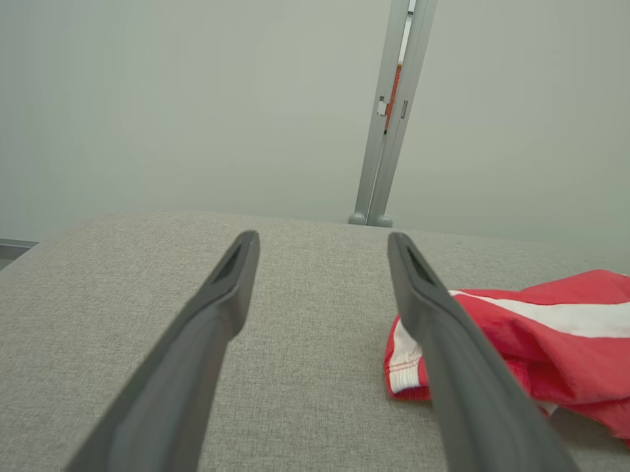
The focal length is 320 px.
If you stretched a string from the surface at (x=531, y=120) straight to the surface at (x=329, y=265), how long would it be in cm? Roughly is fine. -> The surface at (x=329, y=265) lies at a distance from the surface at (x=531, y=120) of about 60 centimeters.
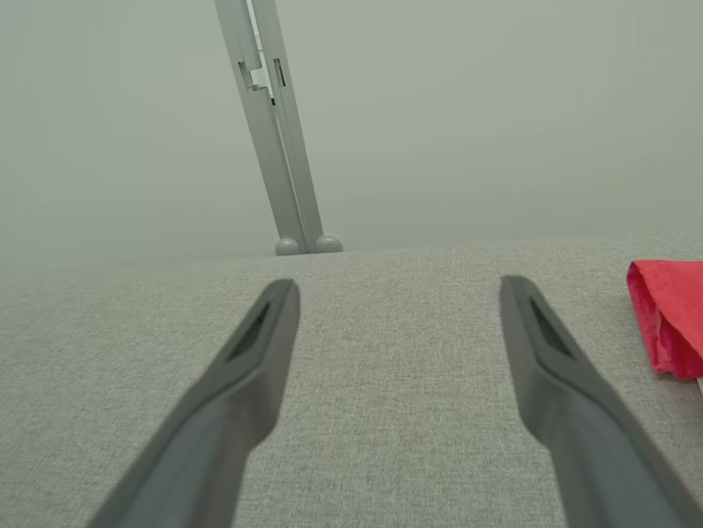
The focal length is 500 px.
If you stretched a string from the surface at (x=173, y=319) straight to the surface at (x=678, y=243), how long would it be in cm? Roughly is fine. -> The surface at (x=678, y=243) lies at a distance from the surface at (x=173, y=319) of about 41 centimeters.
